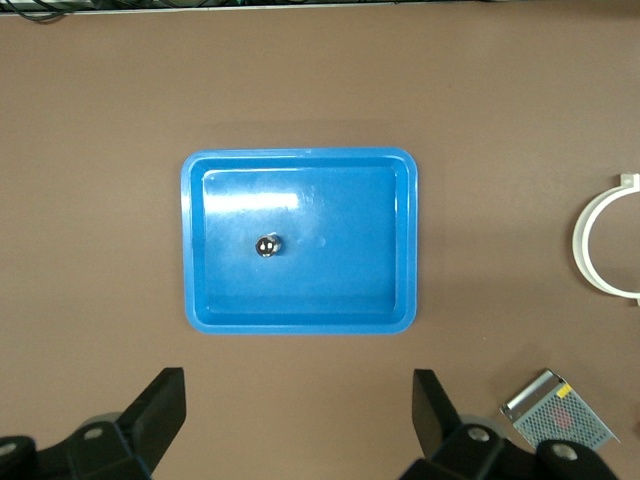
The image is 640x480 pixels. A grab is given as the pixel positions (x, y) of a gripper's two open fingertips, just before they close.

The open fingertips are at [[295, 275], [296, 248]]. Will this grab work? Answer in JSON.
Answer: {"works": false, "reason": "misses"}

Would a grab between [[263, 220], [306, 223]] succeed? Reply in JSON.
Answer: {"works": false, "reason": "misses"}

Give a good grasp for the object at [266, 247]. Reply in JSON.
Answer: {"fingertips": [[262, 229], [277, 259]]}

